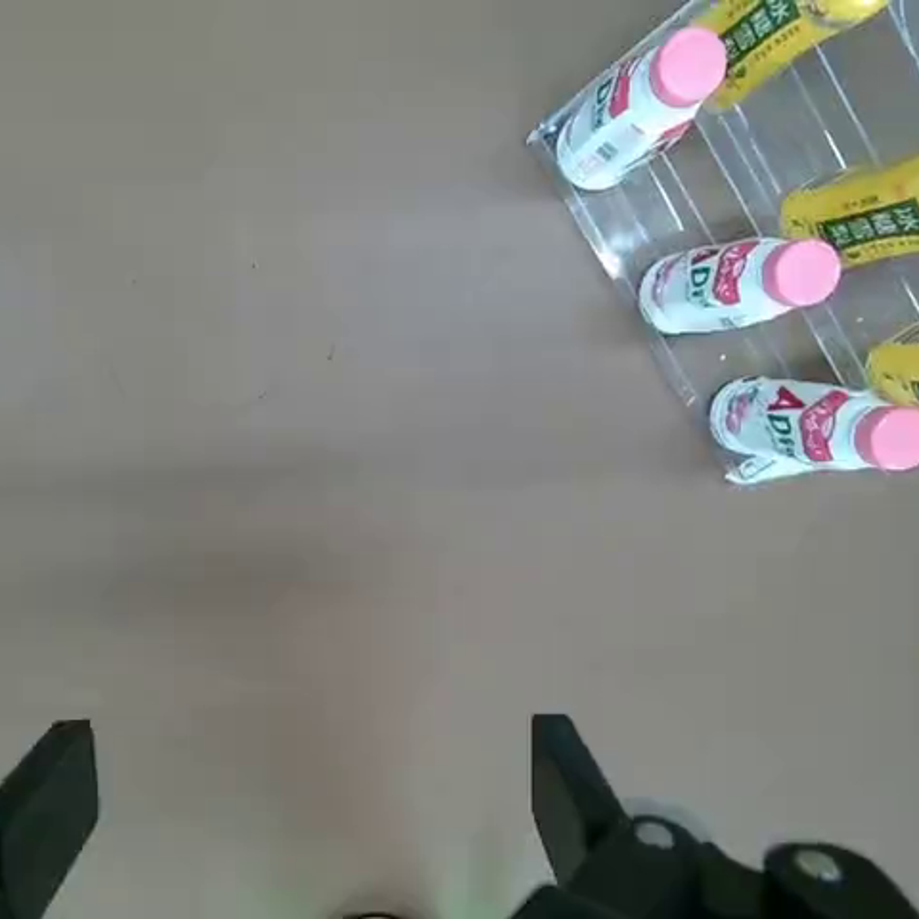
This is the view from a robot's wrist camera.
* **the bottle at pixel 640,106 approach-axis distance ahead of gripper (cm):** 32.9
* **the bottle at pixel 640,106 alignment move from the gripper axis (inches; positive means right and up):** (7.1, 9.4)
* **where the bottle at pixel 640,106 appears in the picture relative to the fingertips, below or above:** above
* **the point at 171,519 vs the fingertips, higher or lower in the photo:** higher
